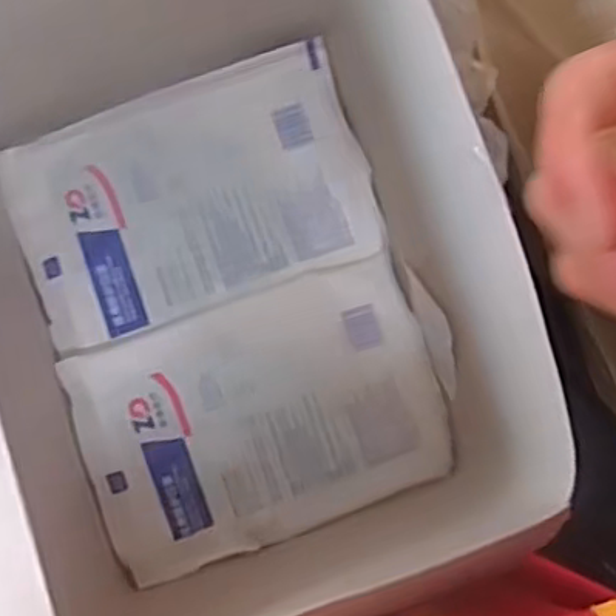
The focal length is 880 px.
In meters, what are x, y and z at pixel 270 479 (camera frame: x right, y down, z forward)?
(-0.020, 0.093, 0.477)

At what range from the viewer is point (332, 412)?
0.482m

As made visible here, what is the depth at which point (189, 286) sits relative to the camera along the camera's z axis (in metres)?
0.481

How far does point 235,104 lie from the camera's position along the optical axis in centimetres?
48.6

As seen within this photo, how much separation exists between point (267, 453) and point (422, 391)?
92 mm

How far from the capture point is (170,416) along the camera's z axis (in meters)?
0.467

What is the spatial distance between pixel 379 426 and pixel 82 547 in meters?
0.172

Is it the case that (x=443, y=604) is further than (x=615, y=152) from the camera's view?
Yes

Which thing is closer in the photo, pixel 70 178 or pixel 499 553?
pixel 499 553

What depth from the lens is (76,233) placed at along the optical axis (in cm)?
47.9

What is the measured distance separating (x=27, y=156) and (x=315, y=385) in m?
0.203

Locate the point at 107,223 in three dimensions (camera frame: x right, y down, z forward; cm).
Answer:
(-11.1, -4.7, 48.1)

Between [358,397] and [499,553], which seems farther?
[358,397]

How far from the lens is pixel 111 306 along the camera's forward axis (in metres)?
0.476

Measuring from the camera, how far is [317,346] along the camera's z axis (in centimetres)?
47.9

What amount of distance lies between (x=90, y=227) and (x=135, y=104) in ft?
0.241

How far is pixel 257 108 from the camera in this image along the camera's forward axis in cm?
48.9

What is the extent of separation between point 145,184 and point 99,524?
186 millimetres

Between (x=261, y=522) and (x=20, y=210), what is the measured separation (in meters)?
0.215

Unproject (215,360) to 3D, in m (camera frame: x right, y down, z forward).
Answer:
(-0.050, 0.028, 0.468)

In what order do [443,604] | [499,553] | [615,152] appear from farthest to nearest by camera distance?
[443,604] > [499,553] > [615,152]

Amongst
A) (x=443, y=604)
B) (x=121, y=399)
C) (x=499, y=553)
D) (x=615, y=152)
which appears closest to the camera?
(x=615, y=152)

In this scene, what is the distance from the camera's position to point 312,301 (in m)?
0.481
